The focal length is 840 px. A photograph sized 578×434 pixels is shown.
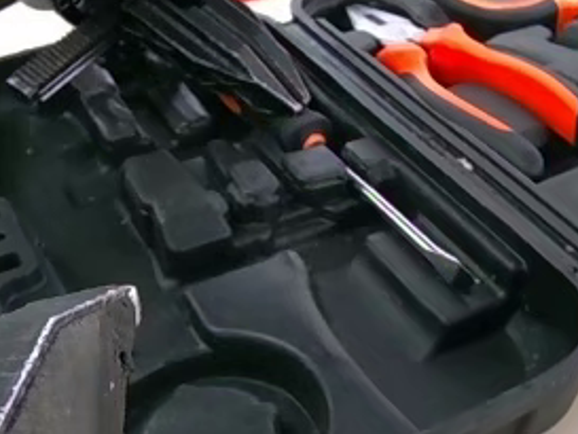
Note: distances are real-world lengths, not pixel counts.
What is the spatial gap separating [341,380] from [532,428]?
0.048 m

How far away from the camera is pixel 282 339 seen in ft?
0.717

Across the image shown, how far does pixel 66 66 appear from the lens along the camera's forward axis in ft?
1.102

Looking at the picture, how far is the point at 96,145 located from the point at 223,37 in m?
0.061

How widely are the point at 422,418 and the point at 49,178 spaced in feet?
0.549

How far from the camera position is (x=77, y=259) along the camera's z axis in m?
0.262

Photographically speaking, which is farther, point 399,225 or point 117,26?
point 117,26

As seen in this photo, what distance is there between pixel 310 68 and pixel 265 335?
0.472 ft

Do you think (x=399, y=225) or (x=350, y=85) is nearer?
(x=399, y=225)

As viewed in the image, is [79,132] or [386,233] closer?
[386,233]

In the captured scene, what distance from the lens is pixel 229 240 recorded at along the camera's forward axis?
10.18 inches

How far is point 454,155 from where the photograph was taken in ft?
0.909

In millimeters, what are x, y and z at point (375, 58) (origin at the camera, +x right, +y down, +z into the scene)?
(34, -61, 326)

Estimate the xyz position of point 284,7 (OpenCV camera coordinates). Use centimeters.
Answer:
(-0.1, -11.0, 45.3)

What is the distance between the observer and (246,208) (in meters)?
0.268

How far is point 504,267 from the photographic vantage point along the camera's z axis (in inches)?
9.30

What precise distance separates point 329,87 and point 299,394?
0.147 meters

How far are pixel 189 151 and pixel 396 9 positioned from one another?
0.446 ft

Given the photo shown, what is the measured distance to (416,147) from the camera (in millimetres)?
280

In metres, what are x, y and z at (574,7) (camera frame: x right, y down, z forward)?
(0.126, -0.092, 0.367)

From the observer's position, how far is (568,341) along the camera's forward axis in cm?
21.3
